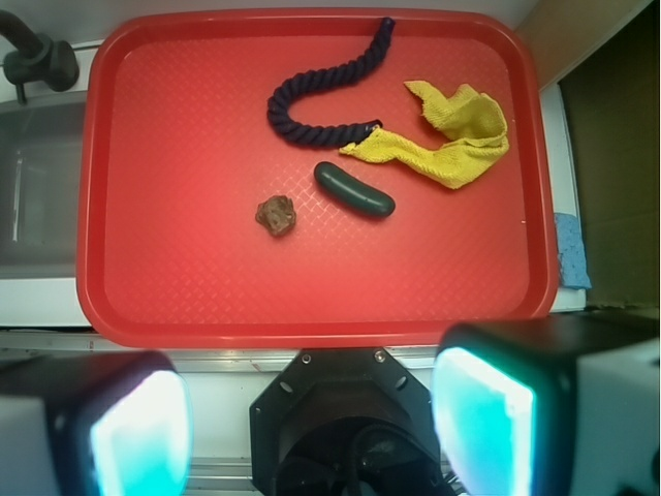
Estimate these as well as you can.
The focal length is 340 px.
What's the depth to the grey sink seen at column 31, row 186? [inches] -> 12.3in.
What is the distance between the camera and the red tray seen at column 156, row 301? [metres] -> 0.287m.
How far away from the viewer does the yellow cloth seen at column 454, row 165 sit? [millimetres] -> 267mm.
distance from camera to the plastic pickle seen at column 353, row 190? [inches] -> 10.8in.
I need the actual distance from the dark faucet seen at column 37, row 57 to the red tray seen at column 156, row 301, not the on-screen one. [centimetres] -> 24.5cm.
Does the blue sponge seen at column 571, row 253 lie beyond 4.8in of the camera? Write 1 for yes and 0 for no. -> 1
